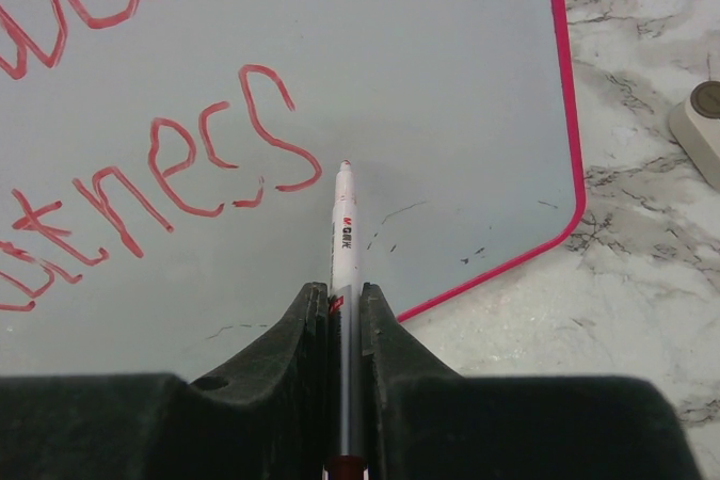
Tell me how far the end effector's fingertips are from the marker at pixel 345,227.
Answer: 27 mm
